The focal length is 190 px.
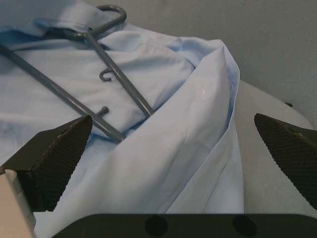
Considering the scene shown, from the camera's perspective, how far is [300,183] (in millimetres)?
96

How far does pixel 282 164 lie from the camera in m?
0.11
